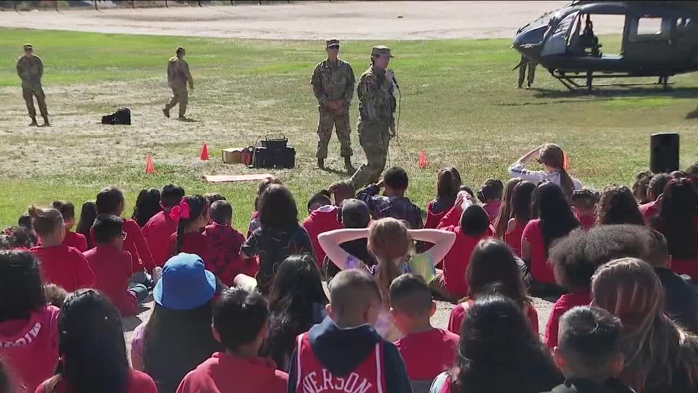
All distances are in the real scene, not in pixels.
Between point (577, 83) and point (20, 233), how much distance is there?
84.0 ft

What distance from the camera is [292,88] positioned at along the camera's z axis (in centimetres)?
3141

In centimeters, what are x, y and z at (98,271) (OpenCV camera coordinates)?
(-188, 56, 749)

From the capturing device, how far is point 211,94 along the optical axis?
3075 cm

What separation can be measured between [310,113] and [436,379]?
21.4 metres

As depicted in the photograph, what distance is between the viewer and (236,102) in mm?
28391

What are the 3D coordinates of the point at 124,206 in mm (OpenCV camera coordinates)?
(-1864, 79, 8258)

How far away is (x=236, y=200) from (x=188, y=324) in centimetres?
832

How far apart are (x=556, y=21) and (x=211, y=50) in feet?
72.4

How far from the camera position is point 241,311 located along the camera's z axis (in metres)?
4.13

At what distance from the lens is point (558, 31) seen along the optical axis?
2908 centimetres

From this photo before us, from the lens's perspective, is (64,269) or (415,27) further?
(415,27)

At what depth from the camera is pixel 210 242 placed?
7.32m

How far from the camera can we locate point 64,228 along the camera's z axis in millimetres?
6938

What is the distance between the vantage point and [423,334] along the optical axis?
4.58 metres

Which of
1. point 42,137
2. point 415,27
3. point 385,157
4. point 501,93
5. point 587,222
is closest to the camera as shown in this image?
point 587,222

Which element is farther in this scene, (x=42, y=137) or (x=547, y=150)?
(x=42, y=137)

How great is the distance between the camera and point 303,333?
463 centimetres

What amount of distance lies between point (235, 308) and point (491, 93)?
25.4m

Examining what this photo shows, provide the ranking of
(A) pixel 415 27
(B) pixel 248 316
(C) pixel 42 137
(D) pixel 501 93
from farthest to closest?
(A) pixel 415 27 > (D) pixel 501 93 > (C) pixel 42 137 > (B) pixel 248 316

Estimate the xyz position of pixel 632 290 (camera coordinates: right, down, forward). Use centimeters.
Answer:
(120, 40, 423)

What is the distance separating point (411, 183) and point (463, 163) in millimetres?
2115
